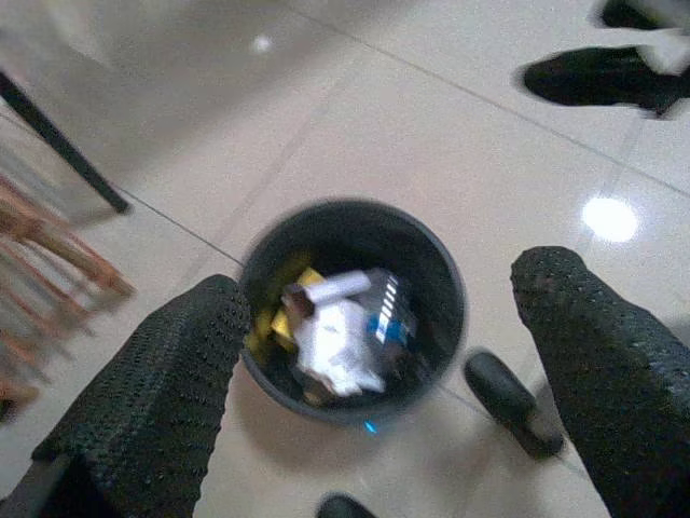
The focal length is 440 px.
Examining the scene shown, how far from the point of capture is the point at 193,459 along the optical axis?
0.236 feet

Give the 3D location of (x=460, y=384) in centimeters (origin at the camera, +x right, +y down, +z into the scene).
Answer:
(16.7, 19.0, 65.9)

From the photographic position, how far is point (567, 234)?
0.75 metres

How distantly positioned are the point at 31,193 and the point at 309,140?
0.50 m

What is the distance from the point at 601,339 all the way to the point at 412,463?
62.1cm

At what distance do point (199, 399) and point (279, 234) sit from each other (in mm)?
446

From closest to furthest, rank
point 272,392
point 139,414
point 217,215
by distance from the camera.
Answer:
point 139,414 → point 272,392 → point 217,215

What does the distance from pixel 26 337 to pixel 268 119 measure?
540 mm

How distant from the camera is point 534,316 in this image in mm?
90

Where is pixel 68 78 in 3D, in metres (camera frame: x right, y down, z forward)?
(-0.556, -0.355, 0.860)

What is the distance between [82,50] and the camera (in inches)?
34.60

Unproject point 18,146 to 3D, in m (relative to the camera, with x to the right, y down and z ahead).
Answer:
(-0.616, -0.208, 0.811)

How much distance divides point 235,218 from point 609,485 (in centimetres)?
73.9

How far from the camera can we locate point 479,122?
823mm

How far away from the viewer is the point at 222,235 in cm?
74.8

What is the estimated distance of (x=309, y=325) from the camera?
53.5cm

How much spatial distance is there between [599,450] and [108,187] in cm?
78.8

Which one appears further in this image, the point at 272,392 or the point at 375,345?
the point at 375,345

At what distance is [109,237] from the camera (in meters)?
0.74

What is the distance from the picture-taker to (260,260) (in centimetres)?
50.6

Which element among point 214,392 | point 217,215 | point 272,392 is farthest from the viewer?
point 217,215

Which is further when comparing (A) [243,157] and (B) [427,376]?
(A) [243,157]
